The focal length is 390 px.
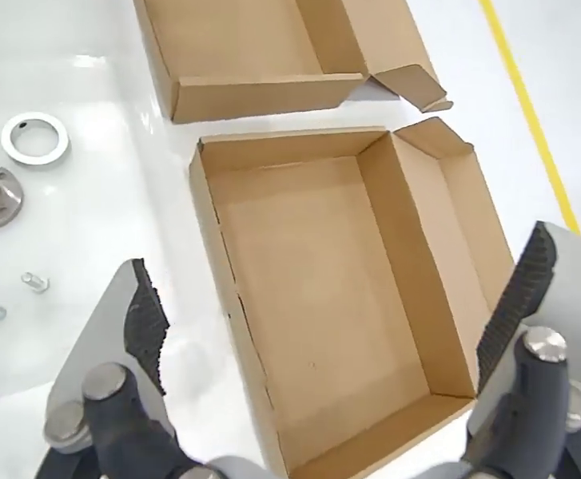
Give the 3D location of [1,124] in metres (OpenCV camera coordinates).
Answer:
(-0.249, -0.099, 0.361)

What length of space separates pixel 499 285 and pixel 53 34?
629 millimetres

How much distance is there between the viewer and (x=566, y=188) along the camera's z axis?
181.1cm

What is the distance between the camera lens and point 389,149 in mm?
433

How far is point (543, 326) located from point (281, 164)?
380 millimetres

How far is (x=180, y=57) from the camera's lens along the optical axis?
428 millimetres

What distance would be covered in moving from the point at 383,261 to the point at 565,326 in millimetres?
384

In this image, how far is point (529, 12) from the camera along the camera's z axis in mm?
2070

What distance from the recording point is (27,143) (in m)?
0.366

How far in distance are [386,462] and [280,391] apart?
0.119 meters

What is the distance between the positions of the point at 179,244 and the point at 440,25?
1.855 m

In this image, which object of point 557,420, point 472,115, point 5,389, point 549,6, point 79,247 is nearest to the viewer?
point 557,420

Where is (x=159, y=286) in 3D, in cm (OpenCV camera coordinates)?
(-12.2, 4.3, 37.3)

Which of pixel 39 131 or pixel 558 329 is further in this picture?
pixel 39 131

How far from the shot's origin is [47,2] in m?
0.397

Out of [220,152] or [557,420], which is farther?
[220,152]

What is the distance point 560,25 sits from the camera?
2184 millimetres

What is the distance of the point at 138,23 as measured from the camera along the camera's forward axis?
41.9cm

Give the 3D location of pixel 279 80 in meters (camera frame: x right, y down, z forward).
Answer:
(-0.015, -0.158, 0.389)

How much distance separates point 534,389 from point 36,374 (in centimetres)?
36.6

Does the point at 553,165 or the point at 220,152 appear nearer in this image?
the point at 220,152

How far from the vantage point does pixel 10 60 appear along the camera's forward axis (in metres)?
0.375

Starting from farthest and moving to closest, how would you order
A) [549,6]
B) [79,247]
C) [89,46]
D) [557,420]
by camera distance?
[549,6] → [89,46] → [79,247] → [557,420]
